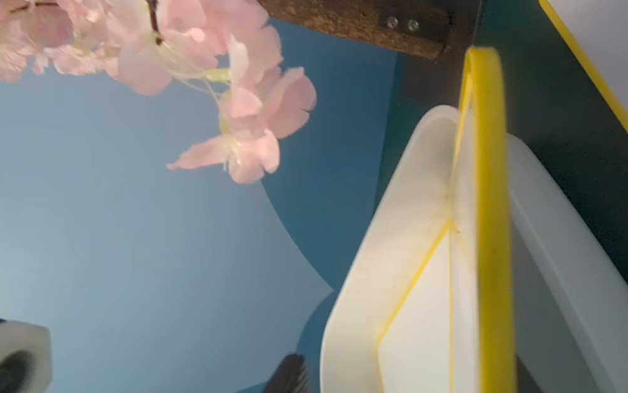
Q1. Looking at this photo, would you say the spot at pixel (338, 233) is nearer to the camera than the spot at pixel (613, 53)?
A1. Nope

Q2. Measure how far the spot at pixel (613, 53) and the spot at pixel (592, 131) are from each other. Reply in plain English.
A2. Roughly 4.4 centimeters.

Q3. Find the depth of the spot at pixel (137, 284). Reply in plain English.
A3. I'd estimate 60.4 centimeters.

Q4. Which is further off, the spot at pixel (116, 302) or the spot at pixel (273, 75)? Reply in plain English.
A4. The spot at pixel (116, 302), by depth.

